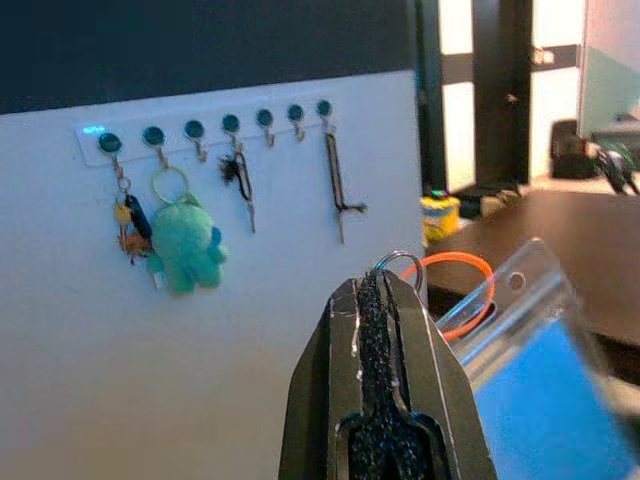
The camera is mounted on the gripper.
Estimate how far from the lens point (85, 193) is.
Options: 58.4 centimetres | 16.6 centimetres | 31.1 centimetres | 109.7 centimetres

31.1 centimetres

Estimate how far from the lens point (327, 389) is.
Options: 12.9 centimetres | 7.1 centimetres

7.1 centimetres

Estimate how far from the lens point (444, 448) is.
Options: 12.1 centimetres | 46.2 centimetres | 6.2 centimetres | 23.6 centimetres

6.2 centimetres

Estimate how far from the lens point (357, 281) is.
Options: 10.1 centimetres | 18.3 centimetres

10.1 centimetres

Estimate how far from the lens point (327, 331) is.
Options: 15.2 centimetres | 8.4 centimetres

8.4 centimetres

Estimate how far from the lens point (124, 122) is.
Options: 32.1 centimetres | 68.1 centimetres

32.1 centimetres

